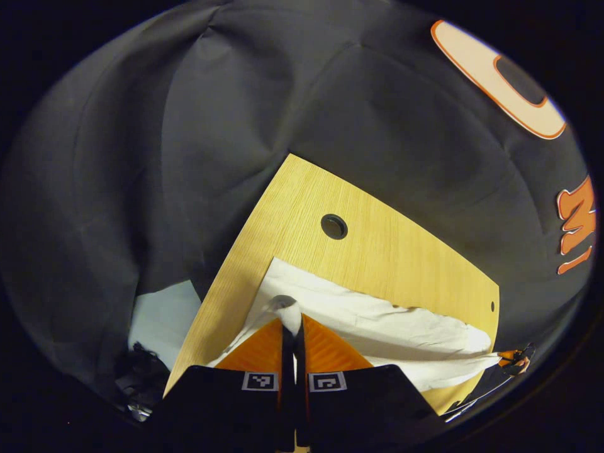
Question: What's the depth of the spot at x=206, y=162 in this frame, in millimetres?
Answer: 307 millimetres.

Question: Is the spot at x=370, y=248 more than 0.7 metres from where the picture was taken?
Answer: No.

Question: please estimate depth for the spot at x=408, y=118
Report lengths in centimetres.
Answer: 27.2 centimetres.

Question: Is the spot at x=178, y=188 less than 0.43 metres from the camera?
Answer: Yes.

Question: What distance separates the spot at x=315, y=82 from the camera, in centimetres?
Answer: 25.6 centimetres.

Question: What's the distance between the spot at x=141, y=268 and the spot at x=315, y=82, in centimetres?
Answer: 77.6 centimetres.

